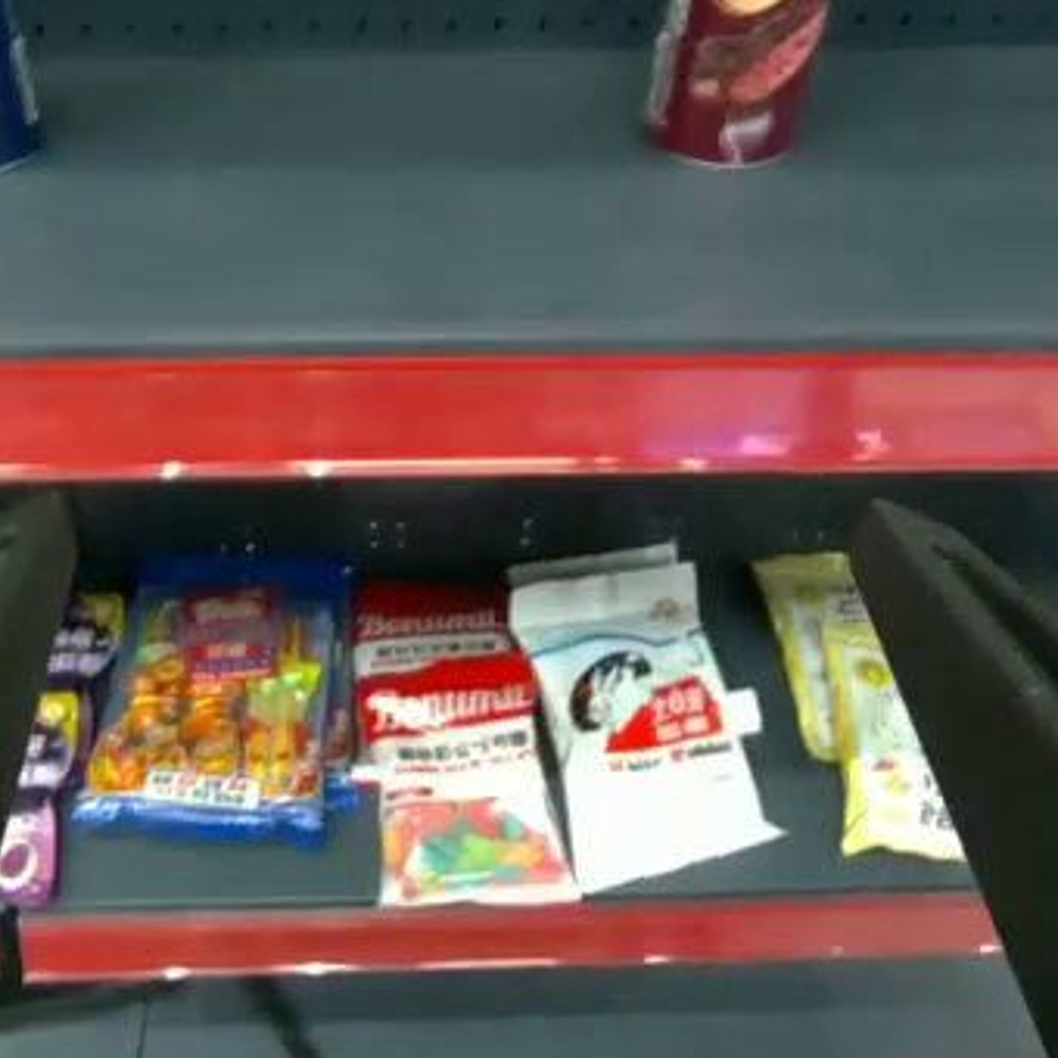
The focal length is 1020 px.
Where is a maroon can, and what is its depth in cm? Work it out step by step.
Pixel: (739, 104)
Endpoints: (651, 84), (807, 84)
Size in the image = 807 - 651 = 156 px
Real size: about 6.2 cm
Depth = focal length * real size / size in the image = 1020 * 6.2 / 156 = 40.5 cm
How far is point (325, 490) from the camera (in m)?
0.751
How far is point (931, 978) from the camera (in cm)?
98.4
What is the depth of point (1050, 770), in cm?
9.1
